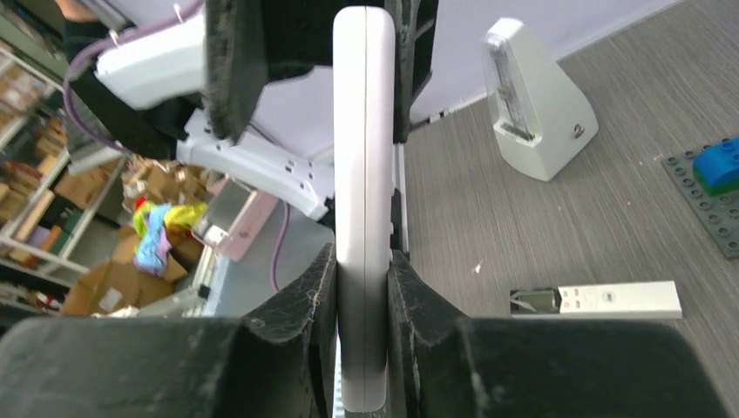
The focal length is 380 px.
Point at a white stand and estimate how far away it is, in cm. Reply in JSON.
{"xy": [362, 23], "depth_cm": 9.8}
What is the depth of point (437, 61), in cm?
69.6
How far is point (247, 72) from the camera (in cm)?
12.9
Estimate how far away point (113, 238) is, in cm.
339.5
